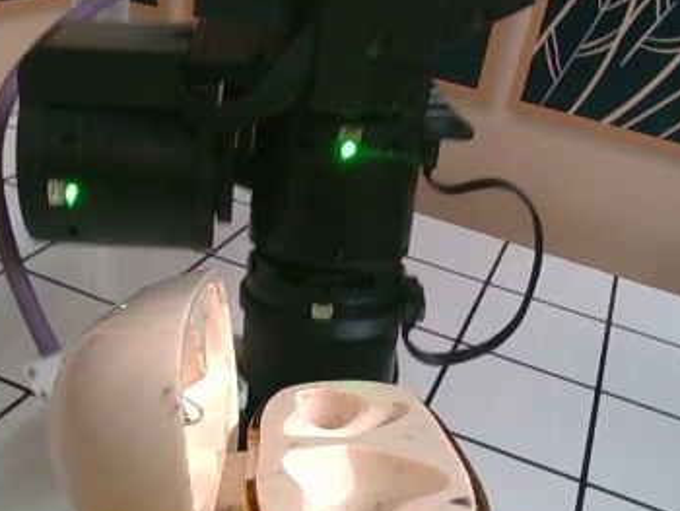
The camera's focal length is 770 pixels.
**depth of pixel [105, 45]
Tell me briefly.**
The camera depth at pixel [105, 45] is 22.4 cm.

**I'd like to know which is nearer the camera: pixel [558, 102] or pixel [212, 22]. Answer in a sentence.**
Between pixel [558, 102] and pixel [212, 22], the one that comes first in depth is pixel [212, 22].

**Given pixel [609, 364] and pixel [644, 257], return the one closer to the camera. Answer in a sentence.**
In the depth comparison of pixel [609, 364] and pixel [644, 257], the closer one is pixel [609, 364].

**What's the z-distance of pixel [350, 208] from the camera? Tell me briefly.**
The distance from the camera to pixel [350, 208] is 24.2 cm.

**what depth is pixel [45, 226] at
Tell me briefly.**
Measured from the camera, pixel [45, 226] is 23.7 cm away.

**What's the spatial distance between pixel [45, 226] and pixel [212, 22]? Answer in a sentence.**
The vector from pixel [45, 226] to pixel [212, 22] has a length of 8.6 cm.

